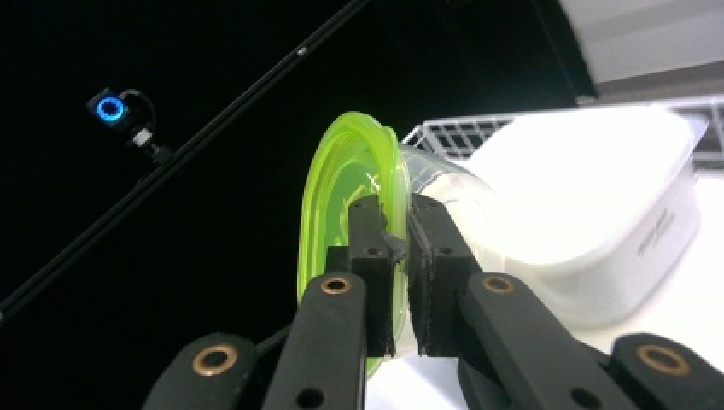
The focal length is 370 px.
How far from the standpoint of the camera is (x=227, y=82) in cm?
110.5

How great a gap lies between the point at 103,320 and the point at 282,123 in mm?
767

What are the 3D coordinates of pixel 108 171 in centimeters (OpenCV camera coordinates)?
(-68.9, -9.4, 100.6)

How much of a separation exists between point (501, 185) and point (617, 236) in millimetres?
77

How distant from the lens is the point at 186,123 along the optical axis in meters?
1.074

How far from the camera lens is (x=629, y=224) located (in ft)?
0.548

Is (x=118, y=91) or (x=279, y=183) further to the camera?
(x=279, y=183)

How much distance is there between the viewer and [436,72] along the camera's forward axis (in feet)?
4.557

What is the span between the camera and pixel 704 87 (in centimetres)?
136.6

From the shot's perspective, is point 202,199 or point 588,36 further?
point 588,36

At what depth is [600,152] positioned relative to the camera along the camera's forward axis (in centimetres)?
20.1

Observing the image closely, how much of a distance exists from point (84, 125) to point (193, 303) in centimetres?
58.0

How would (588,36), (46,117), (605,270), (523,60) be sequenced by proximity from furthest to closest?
(588,36), (523,60), (46,117), (605,270)

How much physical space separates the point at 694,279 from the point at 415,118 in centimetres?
125.2

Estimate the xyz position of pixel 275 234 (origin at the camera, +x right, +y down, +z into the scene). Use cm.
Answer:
(-27.9, 9.5, 122.2)

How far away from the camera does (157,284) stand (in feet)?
3.558

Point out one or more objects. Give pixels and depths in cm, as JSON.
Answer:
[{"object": "white box", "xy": [598, 197], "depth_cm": 18.3}]

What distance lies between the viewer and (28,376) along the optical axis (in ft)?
3.244
